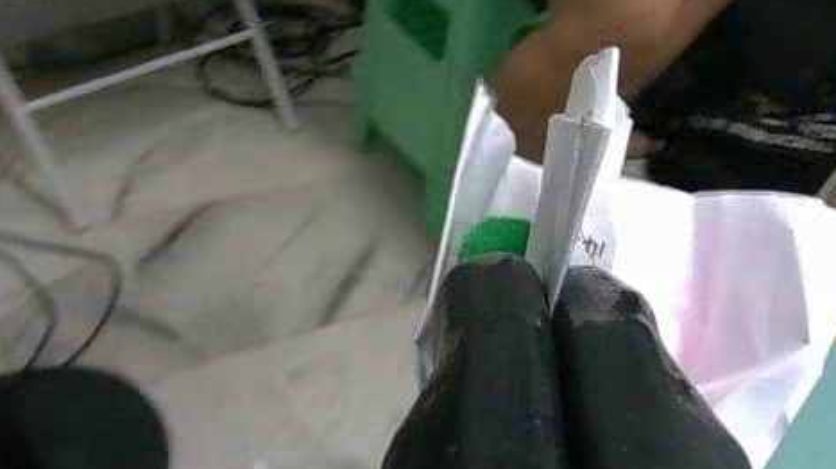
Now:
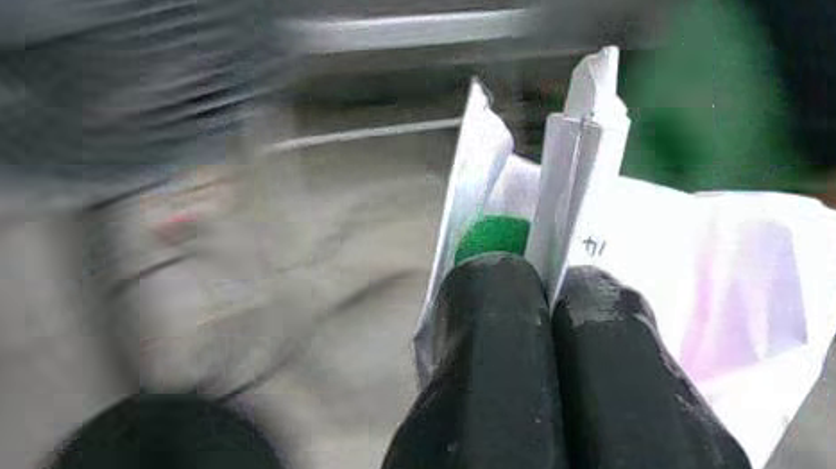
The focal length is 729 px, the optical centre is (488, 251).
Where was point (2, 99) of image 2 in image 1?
out of view
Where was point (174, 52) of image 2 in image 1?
out of view
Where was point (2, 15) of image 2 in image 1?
out of view
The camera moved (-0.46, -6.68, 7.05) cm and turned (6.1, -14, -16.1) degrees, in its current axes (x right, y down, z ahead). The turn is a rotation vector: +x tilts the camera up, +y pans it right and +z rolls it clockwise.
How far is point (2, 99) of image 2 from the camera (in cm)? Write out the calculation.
Match in image 1: out of view, so can't triangulate
Estimated depth ≈ 35.3 cm
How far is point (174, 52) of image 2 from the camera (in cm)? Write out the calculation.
Match in image 1: out of view, so can't triangulate
Estimated depth ≈ 37.6 cm
